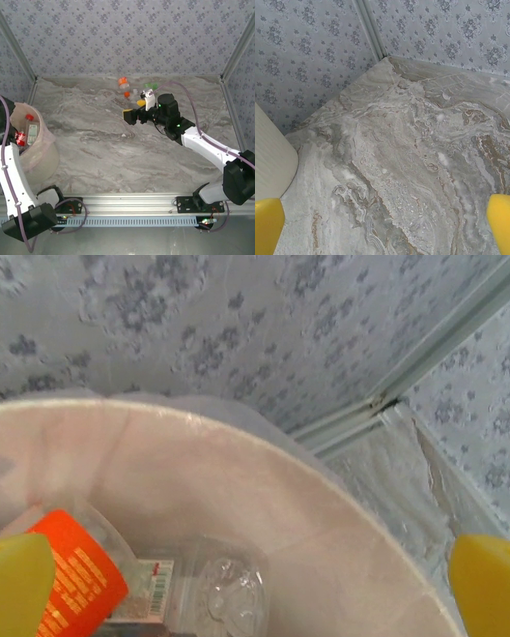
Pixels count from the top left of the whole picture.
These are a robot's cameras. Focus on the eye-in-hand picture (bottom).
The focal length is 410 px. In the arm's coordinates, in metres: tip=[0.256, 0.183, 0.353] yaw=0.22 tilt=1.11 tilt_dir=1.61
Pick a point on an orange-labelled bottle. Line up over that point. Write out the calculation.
Orange-labelled bottle: pixel (79, 580)
Going straight down, the gripper lands at: (159, 627)
Offset right in the image ≈ -0.039 m
Offset up in the image ≈ 0.010 m
Image right, in the arm's axes = (cos(yaw), sin(yaw)) = (cos(0.22), sin(0.22)) = (0.976, 0.218)
Image up, in the arm's axes = (-sin(yaw), cos(yaw)) = (-0.218, 0.976)
Move = offset right × image right + offset up × image up = -0.039 × (0.976, 0.218) + 0.010 × (-0.218, 0.976) = (-0.040, 0.001) m
New position = tip + move = (0.256, 0.183) + (-0.040, 0.001) = (0.216, 0.184) m
Distance to move = √((-0.040)² + 0.001²) = 0.040 m
Already lined up (within 0.02 m)? 0.040 ≥ 0.02, so no
